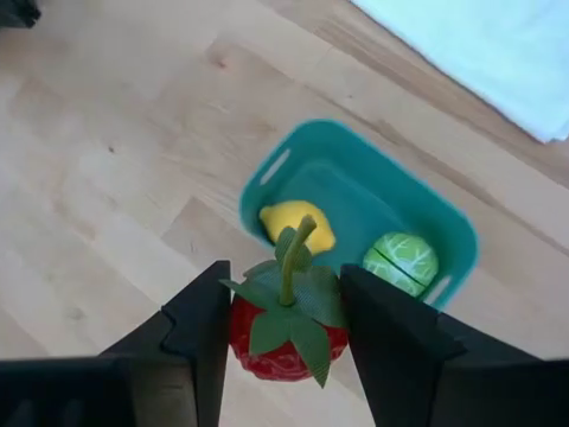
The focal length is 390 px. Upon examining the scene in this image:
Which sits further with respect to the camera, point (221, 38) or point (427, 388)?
point (221, 38)

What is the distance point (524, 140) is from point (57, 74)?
0.426m

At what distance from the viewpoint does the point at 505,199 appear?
0.321 m

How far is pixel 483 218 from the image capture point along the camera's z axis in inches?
12.59

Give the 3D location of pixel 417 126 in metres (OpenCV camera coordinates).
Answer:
(0.113, -0.074, 0.335)

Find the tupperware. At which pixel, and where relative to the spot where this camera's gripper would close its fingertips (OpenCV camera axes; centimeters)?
(356, 214), offset (5.6, -2.0, 21.2)

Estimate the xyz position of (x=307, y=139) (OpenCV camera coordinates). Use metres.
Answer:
(0.017, -0.056, 0.295)

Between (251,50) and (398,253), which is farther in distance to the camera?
(251,50)

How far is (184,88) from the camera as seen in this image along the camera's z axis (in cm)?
35.0

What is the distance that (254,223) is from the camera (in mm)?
292

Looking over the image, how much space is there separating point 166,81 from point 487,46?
0.928 ft

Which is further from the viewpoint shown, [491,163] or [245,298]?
[491,163]

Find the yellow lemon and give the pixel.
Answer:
(298, 225)

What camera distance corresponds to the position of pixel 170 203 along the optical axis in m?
0.333

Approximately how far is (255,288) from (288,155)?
0.700 ft

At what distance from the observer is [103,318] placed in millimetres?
318

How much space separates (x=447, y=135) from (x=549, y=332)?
17.1 cm

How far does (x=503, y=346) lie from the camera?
0.214 ft

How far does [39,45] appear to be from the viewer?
1.193 ft
